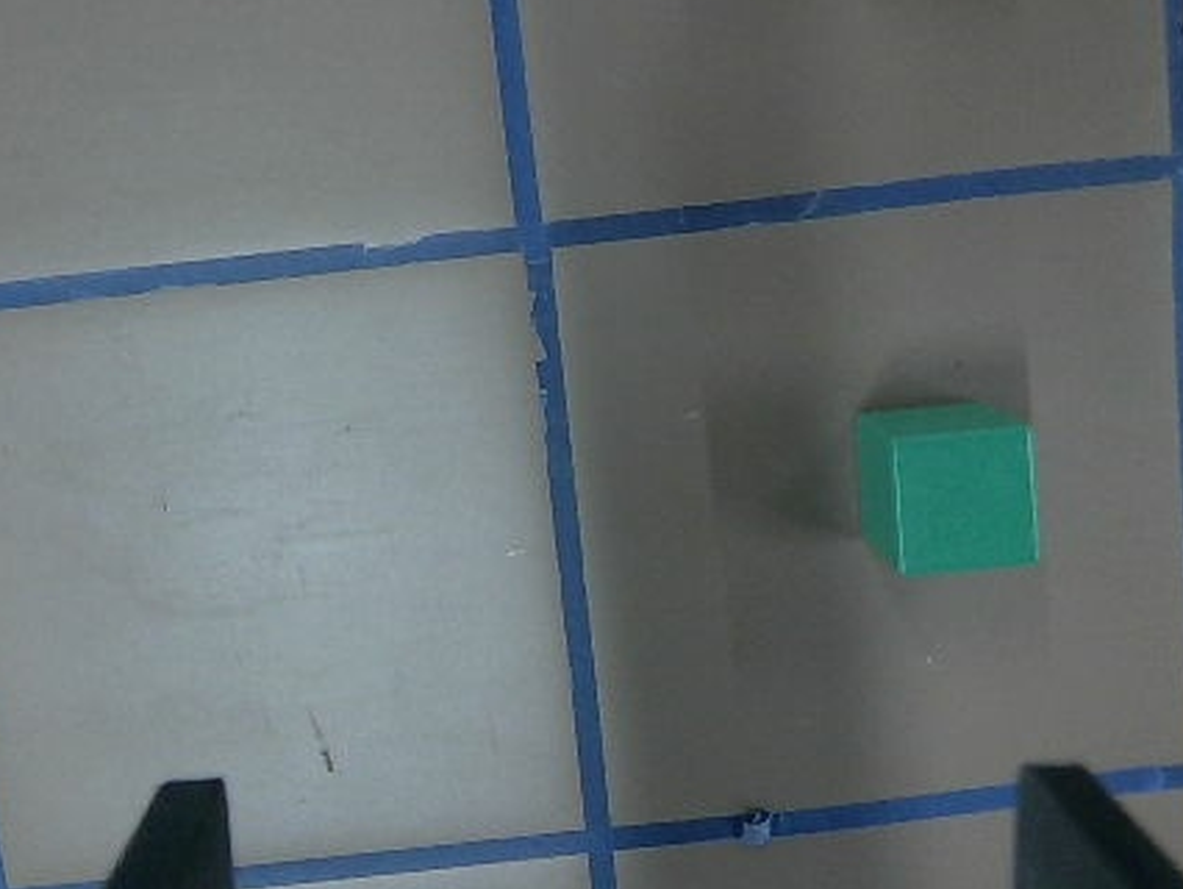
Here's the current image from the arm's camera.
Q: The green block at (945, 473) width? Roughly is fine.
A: 6 cm.
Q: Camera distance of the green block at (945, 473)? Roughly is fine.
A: 44 cm.
